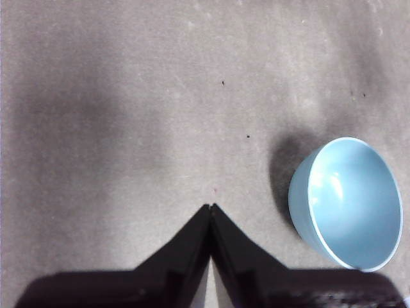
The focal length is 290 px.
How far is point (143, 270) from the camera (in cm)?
7.5
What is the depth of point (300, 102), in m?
0.336
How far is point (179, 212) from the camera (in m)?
0.247
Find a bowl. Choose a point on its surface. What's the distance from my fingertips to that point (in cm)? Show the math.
Where the fingertips would meet: pixel (212, 224), depth ~ 12.3 cm
Bowl: pixel (348, 203), depth ~ 31.7 cm
Forward = object depth - fingertip depth = 31.7 - 12.3 = 19.4 cm
Right of the fingertips ~ 15.0 cm
Down from the fingertips ~ 2.3 cm
Distance = sqrt(forward**2 + right**2 + down**2) = sqrt(19.4**2 + 15.0**2 + 2.3**2) = 24.6 cm
